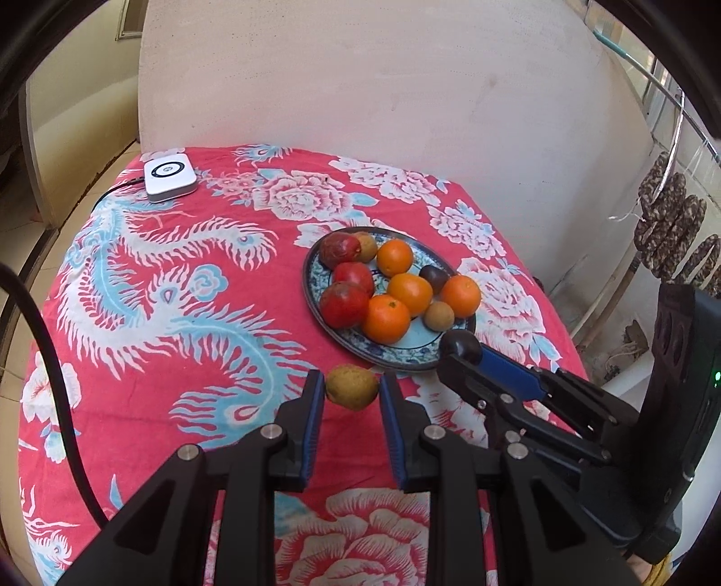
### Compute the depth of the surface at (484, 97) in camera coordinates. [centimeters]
about 31.4cm

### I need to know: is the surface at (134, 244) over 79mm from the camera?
yes

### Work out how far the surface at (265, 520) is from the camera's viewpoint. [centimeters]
about 4.7cm

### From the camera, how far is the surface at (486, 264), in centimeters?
about 31.1cm

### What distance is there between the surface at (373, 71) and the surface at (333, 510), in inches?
about 18.2in

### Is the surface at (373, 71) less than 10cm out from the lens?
no

